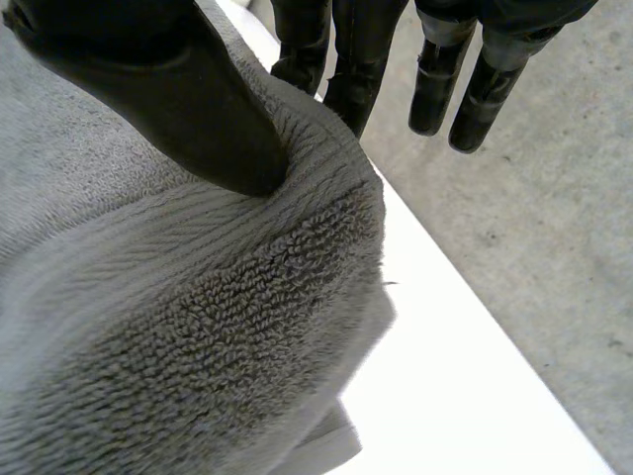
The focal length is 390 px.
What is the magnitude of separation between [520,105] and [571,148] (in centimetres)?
9.4

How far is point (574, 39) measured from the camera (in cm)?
51.4

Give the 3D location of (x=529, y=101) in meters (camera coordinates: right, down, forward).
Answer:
(0.309, -0.189, 0.551)

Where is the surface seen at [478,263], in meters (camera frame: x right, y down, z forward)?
(0.256, 0.046, 0.603)

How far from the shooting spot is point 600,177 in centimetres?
49.8

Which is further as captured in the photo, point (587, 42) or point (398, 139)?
point (398, 139)

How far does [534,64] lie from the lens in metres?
0.545

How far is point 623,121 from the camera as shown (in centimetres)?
48.2

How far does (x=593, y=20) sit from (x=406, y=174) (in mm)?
320

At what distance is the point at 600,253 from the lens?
500 mm

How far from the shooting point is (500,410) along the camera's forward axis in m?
0.450

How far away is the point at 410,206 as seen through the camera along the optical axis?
0.676 meters

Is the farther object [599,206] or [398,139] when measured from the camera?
[398,139]

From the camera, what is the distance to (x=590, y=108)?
504mm

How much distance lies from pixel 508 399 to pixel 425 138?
41.1 cm

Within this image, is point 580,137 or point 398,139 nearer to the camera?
point 580,137

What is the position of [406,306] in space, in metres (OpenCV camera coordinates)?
(0.119, 0.092, 0.498)

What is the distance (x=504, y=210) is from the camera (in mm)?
575

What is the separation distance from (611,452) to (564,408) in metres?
0.066

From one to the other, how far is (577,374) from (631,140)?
0.311 metres

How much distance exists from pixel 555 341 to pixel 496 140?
30.1cm
